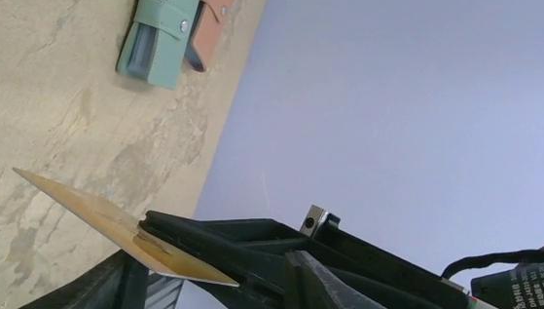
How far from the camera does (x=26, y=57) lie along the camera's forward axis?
0.772ft

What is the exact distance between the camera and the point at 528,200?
0.66m

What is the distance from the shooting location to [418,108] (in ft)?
2.29

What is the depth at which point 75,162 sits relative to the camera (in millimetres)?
314

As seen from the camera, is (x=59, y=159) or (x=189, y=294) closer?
(x=59, y=159)

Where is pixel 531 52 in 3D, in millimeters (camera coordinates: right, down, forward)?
(394, -154, 686)

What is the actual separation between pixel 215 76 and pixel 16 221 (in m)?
0.35

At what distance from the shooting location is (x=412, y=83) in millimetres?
704

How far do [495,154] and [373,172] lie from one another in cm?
18.4

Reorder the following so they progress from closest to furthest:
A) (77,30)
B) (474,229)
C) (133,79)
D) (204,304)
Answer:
1. (77,30)
2. (133,79)
3. (474,229)
4. (204,304)

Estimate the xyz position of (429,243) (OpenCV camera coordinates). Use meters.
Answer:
(0.246, 0.140, 0.673)

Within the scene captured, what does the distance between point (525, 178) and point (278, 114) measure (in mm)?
391

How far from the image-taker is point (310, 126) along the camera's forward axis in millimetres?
717

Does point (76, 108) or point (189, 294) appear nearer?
point (76, 108)

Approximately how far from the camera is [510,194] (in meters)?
0.67

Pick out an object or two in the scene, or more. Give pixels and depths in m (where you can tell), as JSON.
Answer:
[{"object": "credit card", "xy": [100, 218]}, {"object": "small circuit board", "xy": [543, 291], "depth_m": 0.208}]

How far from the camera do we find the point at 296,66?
731mm

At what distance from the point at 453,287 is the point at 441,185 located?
0.55 m
